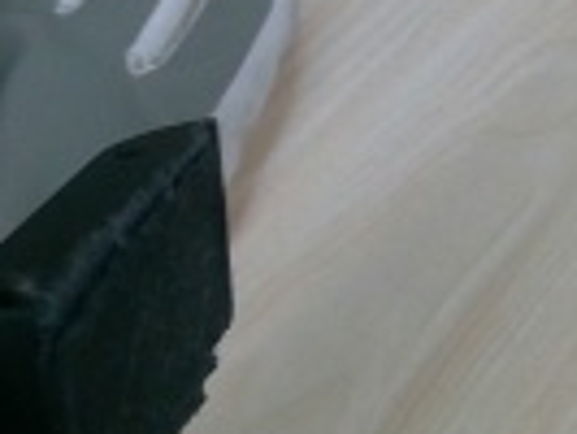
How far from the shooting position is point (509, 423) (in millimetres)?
243

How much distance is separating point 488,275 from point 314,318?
4.8 centimetres

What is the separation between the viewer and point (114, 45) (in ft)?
0.848

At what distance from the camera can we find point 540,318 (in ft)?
0.827

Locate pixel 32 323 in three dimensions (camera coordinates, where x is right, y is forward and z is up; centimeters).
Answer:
(-1.7, 7.1, -0.7)

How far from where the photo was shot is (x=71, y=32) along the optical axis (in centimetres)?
25.9

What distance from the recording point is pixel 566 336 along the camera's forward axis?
250 millimetres

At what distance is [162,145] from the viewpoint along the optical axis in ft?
0.309

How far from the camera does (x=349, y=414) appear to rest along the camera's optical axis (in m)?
0.248

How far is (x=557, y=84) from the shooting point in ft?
0.909

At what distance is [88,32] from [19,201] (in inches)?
2.03

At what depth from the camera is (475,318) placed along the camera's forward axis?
253mm

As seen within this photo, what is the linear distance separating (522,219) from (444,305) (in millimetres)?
34

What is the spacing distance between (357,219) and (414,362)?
0.140 ft

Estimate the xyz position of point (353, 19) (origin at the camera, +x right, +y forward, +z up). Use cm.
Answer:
(2.0, 28.9, 6.1)

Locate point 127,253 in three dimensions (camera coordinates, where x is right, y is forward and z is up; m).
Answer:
(-0.012, 0.080, -0.003)
